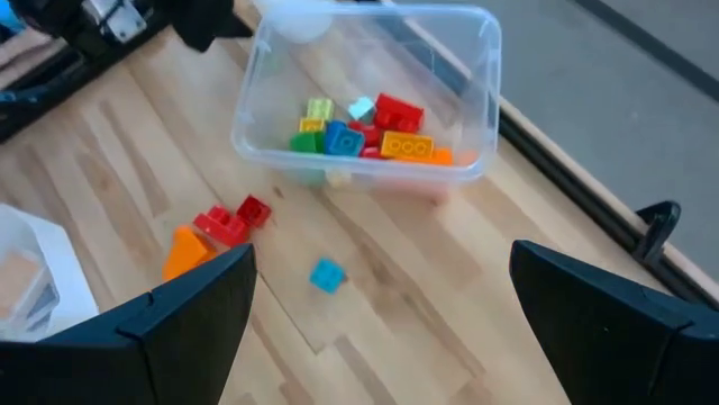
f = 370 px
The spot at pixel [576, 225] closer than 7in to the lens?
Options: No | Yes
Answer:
No
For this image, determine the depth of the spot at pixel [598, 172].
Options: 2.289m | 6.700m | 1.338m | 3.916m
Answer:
1.338m
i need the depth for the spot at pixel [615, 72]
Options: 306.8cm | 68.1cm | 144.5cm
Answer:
144.5cm
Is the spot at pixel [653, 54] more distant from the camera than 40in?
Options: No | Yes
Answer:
Yes
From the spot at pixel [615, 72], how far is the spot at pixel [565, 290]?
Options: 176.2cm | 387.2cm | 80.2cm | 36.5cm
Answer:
176.2cm
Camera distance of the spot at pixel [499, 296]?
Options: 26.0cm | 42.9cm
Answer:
42.9cm
